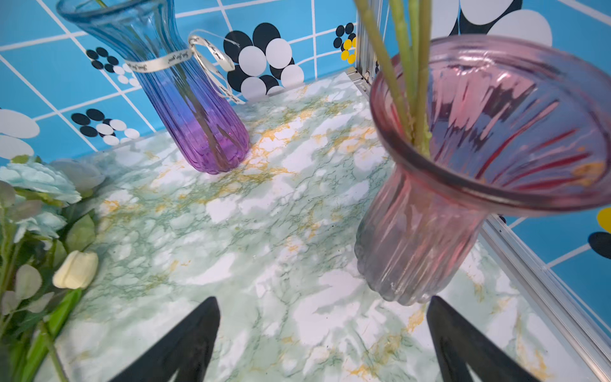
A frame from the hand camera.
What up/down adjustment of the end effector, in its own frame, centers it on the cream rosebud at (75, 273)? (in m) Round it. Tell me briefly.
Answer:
Move 0.12 m down.
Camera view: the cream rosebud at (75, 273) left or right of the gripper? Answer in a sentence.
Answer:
The cream rosebud at (75, 273) is positioned to the gripper's left.
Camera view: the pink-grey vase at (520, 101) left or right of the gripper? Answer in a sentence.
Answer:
The pink-grey vase at (520, 101) is positioned to the gripper's right.
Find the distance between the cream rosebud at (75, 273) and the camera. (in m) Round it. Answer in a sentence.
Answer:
The estimated depth of the cream rosebud at (75, 273) from the camera is 0.27 m.
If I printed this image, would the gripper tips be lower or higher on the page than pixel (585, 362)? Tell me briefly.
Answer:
The gripper tips are higher in the image.
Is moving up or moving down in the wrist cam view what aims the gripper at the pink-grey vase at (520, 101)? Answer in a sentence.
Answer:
To line up on the pink-grey vase at (520, 101), the camera view shows the gripper should go up.
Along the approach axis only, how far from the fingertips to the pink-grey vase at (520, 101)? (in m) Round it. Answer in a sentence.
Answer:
The gripper's remaining advance to be level with the pink-grey vase at (520, 101) is 0.06 m.
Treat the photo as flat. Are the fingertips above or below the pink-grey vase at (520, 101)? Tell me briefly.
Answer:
The fingertips appear below the pink-grey vase at (520, 101) in the photo.
